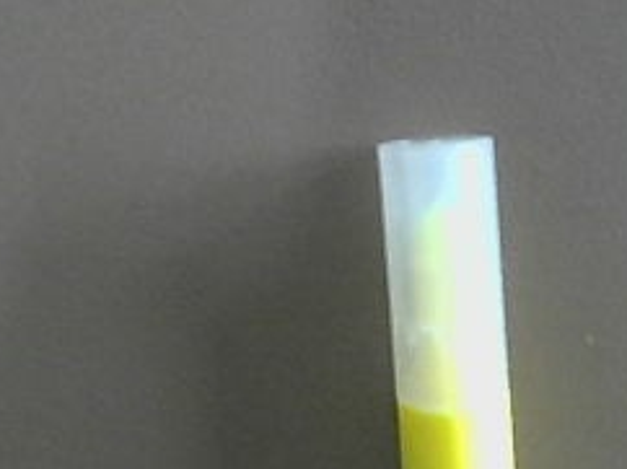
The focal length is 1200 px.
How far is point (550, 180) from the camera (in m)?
0.17
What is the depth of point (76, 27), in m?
0.17
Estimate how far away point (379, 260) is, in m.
0.17
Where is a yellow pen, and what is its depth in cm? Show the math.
Location: (433, 180)
Opposite edges: (403, 465), (511, 457)
Size in the image = √((511 − 403)² + (465 − 457)²) = 108 px
Physical size ≈ 1.5 cm
Distance = focal length × physical size / size in the image = 1200 × 1.5 / 108 = 16.7 cm
